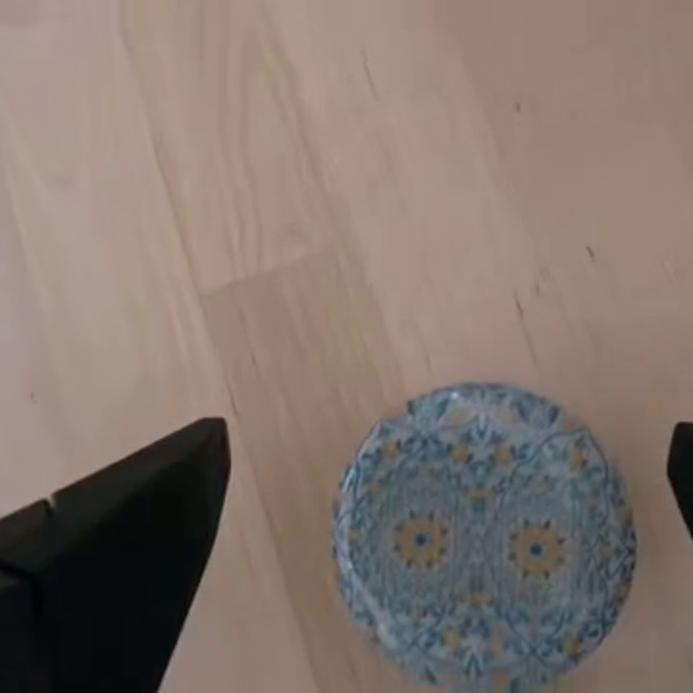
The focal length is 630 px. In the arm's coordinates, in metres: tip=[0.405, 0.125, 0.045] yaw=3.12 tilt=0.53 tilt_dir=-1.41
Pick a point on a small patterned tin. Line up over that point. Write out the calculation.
Small patterned tin: at (482, 536)
Spot straight below the gripper: (458, 449)
Error right in the image ≈ 0.004 m
Error up in the image ≈ -0.015 m
Image right, in the arm's axes = (cos(yaw), sin(yaw)) = (cos(3.12), sin(3.12)) = (-1.000, 0.022)
Image up, in the arm's axes = (-sin(yaw), cos(yaw)) = (-0.022, -1.000)
Move = error right × image right + error up × image up = 0.004 × (-1.000, 0.022) + (-0.015) × (-0.022, -1.000) = (-0.004, 0.015) m
Target = tip + move = (0.405, 0.125) + (-0.004, 0.015) = (0.401, 0.140) m
Distance to move = √((-0.004)² + 0.015²) = 0.016 m
Lined up before the move (within 0.02 m)? 0.016 < 0.02, so yes
